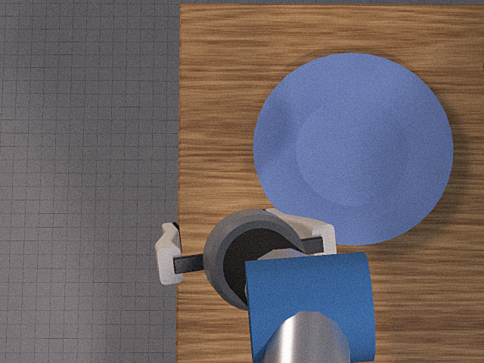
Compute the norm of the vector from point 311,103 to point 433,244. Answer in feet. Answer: 0.5 feet
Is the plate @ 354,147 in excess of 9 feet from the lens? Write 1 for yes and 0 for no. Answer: 0
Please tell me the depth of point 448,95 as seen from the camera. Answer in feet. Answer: 4.7 feet
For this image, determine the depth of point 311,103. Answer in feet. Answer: 4.7 feet
